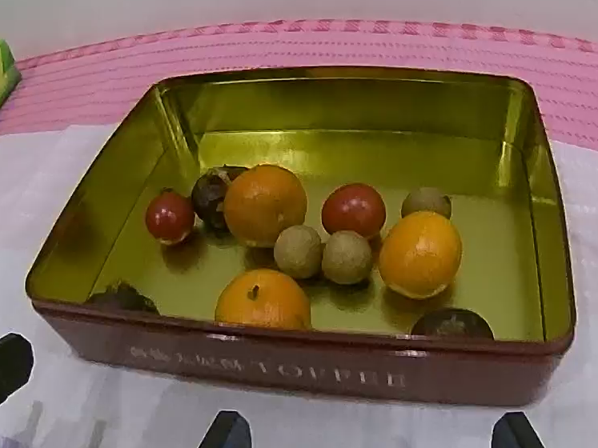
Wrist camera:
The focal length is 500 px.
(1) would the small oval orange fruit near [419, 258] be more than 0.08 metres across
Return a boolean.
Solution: false
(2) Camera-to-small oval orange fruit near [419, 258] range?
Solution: 0.209 metres
